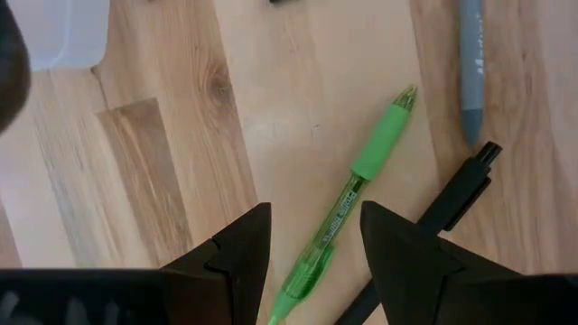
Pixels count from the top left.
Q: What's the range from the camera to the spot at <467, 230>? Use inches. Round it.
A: 5 in
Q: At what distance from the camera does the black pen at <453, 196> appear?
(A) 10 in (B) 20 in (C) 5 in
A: (C)
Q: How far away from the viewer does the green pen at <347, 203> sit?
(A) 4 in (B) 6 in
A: (B)
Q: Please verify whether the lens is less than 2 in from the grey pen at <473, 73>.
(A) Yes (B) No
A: (B)
